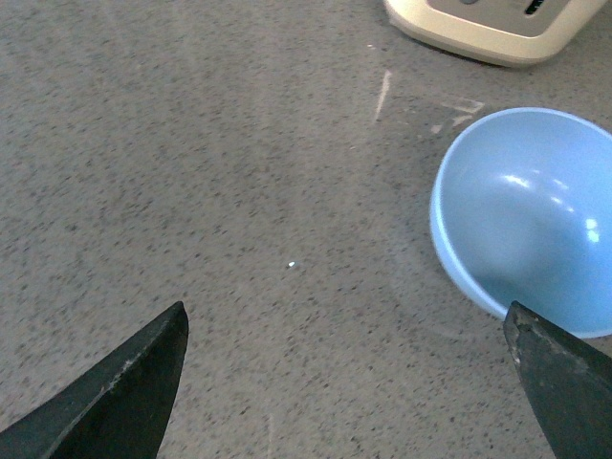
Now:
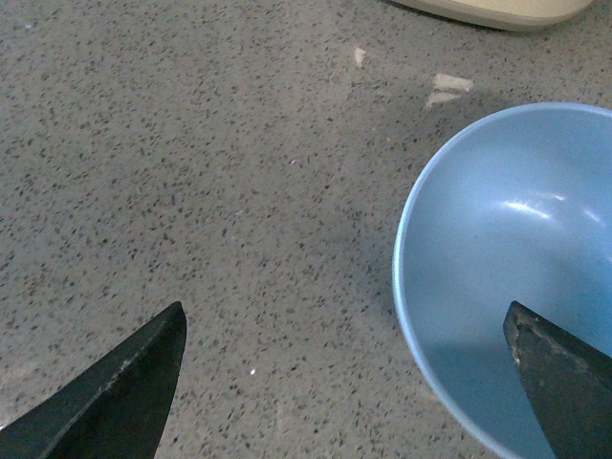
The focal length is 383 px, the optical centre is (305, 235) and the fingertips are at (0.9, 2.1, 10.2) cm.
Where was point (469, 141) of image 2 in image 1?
[478, 131]
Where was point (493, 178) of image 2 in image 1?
[494, 159]
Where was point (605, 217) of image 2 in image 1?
[569, 185]
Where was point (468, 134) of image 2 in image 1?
[477, 126]
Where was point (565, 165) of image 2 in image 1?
[542, 150]
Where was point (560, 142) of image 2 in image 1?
[540, 134]
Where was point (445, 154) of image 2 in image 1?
[462, 140]
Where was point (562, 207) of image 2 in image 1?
[540, 178]
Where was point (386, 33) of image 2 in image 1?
[418, 64]
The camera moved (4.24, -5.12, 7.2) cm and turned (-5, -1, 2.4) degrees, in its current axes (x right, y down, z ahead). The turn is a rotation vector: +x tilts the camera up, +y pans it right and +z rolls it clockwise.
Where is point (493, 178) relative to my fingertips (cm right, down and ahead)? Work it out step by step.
In image 1: (494, 159)
Lens distortion: small
With the camera's turn undone = (494, 159) rotated by (5, 1, -2.4) degrees = (503, 114)
Shift in y = 114 - 178 = -64 px
Pixels from centre = 114 - 235 = -121 px
Depth = (focal length * move down - pixels from centre * move ahead) / shift = (383 * (-5.12) - (-121) * 7.2) / (-64) = (-1960.96 - (-871.2)) / (-64) = -1089.76 / (-64) = 17.0 cm
Right of the camera = (x - centre x) * depth / focal length = (493 - 305) * 17.0 / 383 = 8.3 cm
Down from the camera = (y - centre y) * depth / focal length = (178 - 235) * 17.0 / 383 = -2.5 cm
From the fingertips = (right, down, depth) - fingertips = (8.3, -2.5, 17.0) - (0.9, 2.1, 10.2) = (7.4, -4.6, 6.8) cm
Between the fingers? no
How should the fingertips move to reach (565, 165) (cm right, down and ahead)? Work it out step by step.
In image 1: (542, 150)
Lens distortion: small
With the camera's turn undone = (542, 150) rotated by (5, 1, -2.4) degrees = (553, 103)
Shift in y = 103 - 165 = -62 px
Pixels from centre = 103 - 235 = -132 px
Depth = (focal length * move down - pixels from centre * move ahead) / shift = (383 * (-5.12) - (-132) * 7.2) / (-62) = (-1960.96 - (-950.4)) / (-62) = -1010.56 / (-62) = 16.3 cm
Right of the camera = (x - centre x) * depth / focal length = (565 - 305) * 16.3 / 383 = 11.1 cm
Down from the camera = (y - centre y) * depth / focal length = (165 - 235) * 16.3 / 383 = -3.0 cm
From the fingertips = (right, down, depth) - fingertips = (11.1, -3.0, 16.3) - (0.9, 2.1, 10.2) = (10.2, -5.1, 6.1) cm
Between the fingers? no
